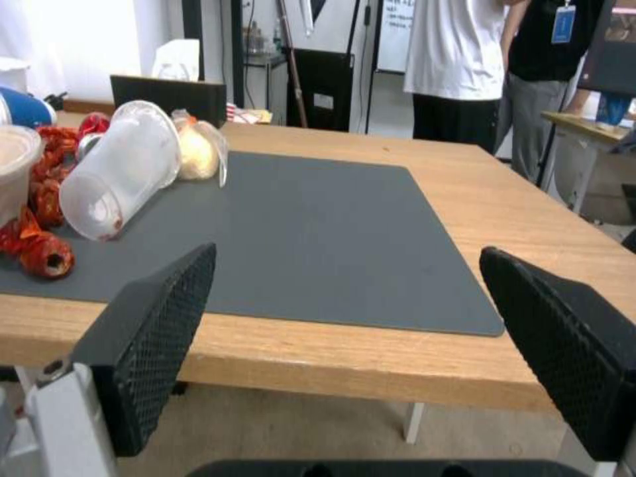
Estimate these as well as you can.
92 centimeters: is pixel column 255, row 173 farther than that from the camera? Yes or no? no
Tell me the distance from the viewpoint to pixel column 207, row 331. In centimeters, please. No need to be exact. 24 centimeters
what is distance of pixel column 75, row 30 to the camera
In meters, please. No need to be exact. 0.72 meters
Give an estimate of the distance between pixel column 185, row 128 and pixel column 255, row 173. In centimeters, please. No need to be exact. 12 centimeters
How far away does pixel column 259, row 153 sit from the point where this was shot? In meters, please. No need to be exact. 0.61 meters
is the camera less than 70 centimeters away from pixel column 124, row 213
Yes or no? yes
